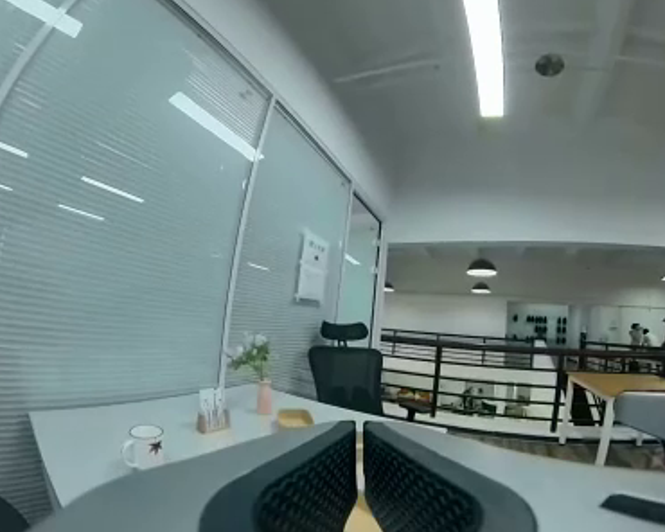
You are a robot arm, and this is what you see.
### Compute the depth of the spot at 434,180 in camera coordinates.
I'd say 317.2 cm.

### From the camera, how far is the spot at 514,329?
I'd estimate 375.1 cm.

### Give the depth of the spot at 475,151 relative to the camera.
Estimated at 297.3 cm.

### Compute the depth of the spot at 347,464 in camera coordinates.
Roughly 8.7 cm from the viewpoint.

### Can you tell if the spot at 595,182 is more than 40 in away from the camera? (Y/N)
Y

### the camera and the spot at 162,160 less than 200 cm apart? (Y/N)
Y

